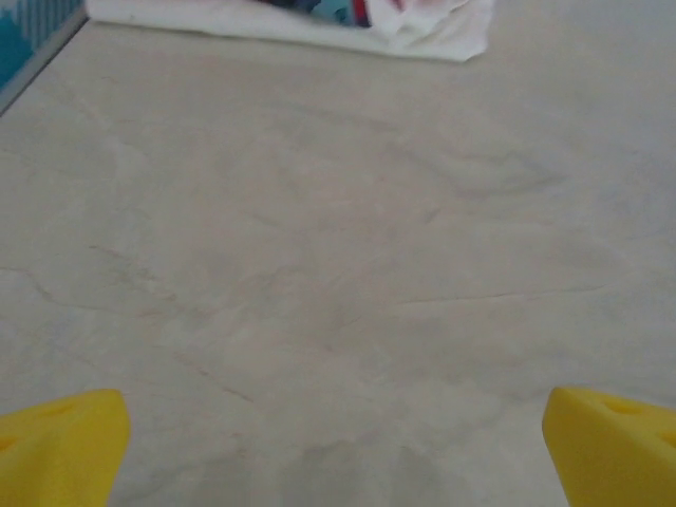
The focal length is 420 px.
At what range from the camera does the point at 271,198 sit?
22.0cm

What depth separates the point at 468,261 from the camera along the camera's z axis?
20.5 cm

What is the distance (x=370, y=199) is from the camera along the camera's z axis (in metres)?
0.221

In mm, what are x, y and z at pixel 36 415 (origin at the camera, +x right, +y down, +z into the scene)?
(-55, 30, 77)

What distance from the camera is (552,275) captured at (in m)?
0.203

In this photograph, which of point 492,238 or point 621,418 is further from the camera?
point 492,238

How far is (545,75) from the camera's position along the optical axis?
10.80 inches

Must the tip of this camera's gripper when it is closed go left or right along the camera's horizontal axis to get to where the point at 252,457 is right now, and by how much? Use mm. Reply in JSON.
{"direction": "left", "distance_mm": 32}

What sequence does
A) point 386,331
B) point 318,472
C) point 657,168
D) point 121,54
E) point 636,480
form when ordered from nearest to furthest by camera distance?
point 636,480, point 318,472, point 386,331, point 657,168, point 121,54

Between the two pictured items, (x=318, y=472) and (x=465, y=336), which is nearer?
(x=318, y=472)

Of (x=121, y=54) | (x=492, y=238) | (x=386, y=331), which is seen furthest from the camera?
(x=121, y=54)

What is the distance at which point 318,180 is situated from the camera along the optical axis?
0.227m

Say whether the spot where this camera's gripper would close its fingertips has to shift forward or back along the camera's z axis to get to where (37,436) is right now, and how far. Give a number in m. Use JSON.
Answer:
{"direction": "back", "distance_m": 0.024}

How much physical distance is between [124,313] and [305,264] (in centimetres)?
8.6

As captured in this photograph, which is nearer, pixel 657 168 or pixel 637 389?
pixel 637 389

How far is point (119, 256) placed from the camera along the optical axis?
7.92 inches

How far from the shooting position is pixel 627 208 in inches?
8.82

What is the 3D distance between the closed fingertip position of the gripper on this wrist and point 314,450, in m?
0.082

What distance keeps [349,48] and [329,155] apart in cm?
9.2

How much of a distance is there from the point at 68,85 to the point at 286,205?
16.7cm

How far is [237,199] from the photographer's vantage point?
0.219m

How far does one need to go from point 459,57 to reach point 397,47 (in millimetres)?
42

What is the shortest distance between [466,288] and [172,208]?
153 millimetres

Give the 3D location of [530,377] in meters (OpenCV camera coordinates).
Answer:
(0.086, 0.053, 0.179)

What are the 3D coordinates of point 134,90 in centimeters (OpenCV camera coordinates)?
(-12.3, -10.2, 25.5)

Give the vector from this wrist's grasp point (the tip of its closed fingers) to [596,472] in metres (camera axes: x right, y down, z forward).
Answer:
(0.049, 0.006, -0.016)

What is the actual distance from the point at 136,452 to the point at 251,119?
0.597ft
